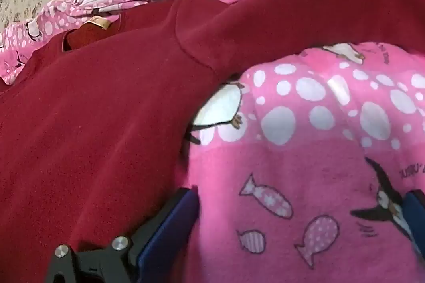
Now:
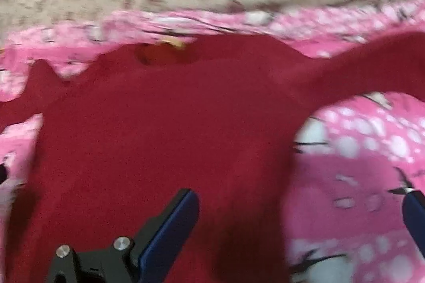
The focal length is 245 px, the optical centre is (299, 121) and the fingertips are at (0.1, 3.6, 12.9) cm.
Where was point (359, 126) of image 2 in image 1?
[302, 89]
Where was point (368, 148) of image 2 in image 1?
[313, 126]
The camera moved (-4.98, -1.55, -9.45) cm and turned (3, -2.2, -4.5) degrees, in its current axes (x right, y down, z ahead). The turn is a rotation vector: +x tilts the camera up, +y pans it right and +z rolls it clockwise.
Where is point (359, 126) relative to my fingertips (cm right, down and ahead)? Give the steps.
In image 1: (302, 89)
Lens distortion: small
Without the rotation = (302, 89) rotated by (-3, 2.2, 4.5) degrees = (313, 103)
Disparity in x = 313 - 359 = -46 px
Pixels from centre = 313 - 299 = 14 px
Depth = (focal length · move right - pixels from centre · move ahead) / disparity = (245 · (-4.98) - 14 · (-9.45)) / (-46) = (-1220.1 - (-132.3)) / (-46) = -1087.8 / (-46) = 23.6 cm
Right of the camera = (x - centre x) · depth / focal length = (359 - 299) · 23.6 / 245 = 5.8 cm
Down from the camera = (y - centre y) · depth / focal length = (126 - 121) · 23.6 / 245 = 0.5 cm
Offset = (right, down, depth) - fingertips = (5.8, 0.5, 23.6) - (0.1, 3.6, 12.9) = (5.7, -3.1, 10.7) cm
Between the fingers? no
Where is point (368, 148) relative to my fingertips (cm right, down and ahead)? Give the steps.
In image 1: (313, 126)
Lens distortion: small
Without the rotation = (313, 126) rotated by (-3, 2.2, 4.5) degrees = (322, 140)
Disparity in x = 322 - 368 = -46 px
Pixels from centre = 322 - 299 = 23 px
Depth = (focal length · move right - pixels from centre · move ahead) / disparity = (245 · (-4.98) - 23 · (-9.45)) / (-46) = (-1220.1 - (-217.35)) / (-46) = -1002.75 / (-46) = 21.8 cm
Right of the camera ≈ 6.3 cm
Down from the camera ≈ 2.5 cm
Offset = (right, down, depth) - fingertips = (6.3, 2.5, 21.8) - (0.1, 3.6, 12.9) = (6.2, -1.1, 8.9) cm
Between the fingers? no
